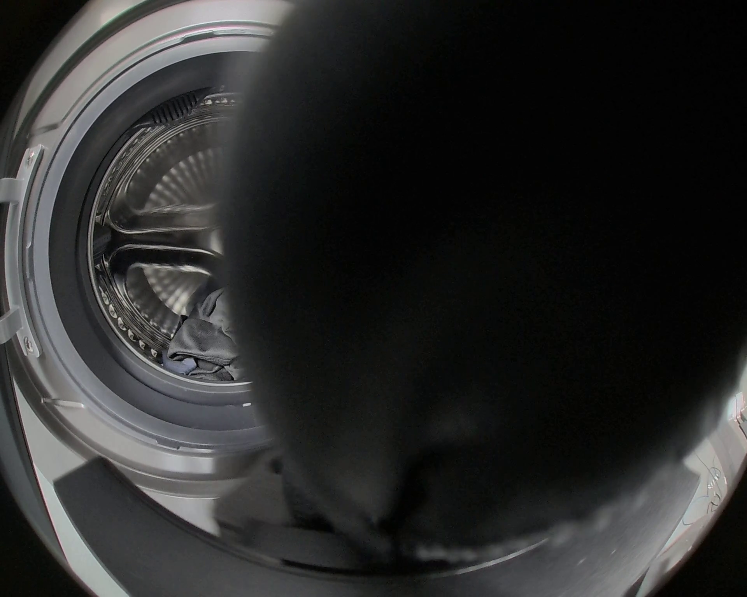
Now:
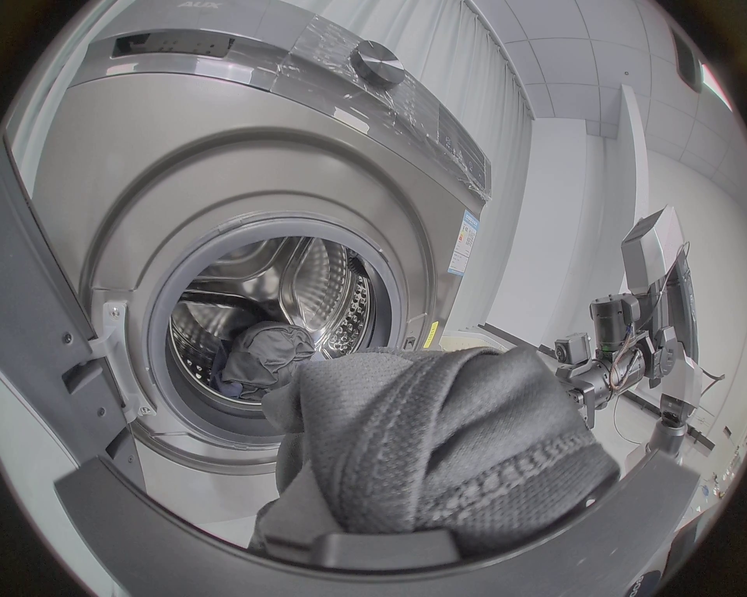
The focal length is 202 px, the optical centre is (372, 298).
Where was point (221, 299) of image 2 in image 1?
[183, 260]
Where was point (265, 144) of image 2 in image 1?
out of view
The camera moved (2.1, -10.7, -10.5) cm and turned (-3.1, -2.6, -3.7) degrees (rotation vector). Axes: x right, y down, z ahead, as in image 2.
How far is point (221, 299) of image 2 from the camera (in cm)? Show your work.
In image 1: (183, 260)
Lens distortion: too large to triangulate
Depth by eye ~ 39.1 cm
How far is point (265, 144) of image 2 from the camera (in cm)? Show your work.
In image 1: out of view, so can't triangulate
Depth by eye ~ 12.5 cm
